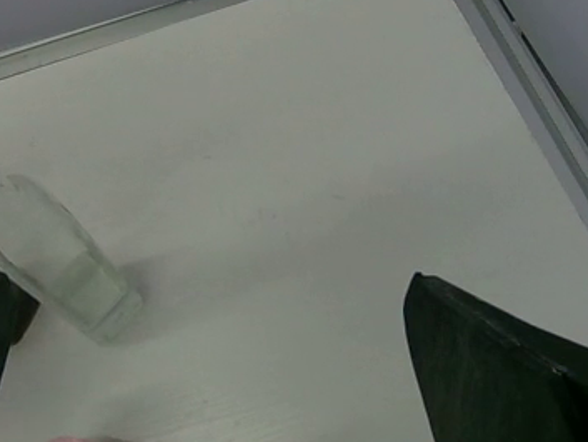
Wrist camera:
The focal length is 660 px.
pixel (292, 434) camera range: 50.3 cm
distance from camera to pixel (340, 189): 58.2 cm
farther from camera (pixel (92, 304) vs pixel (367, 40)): Pixel (367, 40)
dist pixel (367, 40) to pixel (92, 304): 36.5 cm
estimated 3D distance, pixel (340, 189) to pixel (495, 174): 13.0 cm
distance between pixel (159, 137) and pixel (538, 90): 35.7 cm
